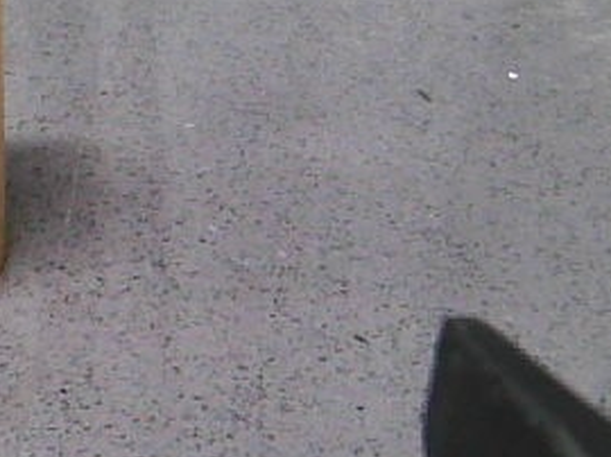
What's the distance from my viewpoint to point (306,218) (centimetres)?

About 49.7 cm from the camera.

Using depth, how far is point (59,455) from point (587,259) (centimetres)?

I'd say 24.1 cm.

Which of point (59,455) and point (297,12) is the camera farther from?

That would be point (297,12).

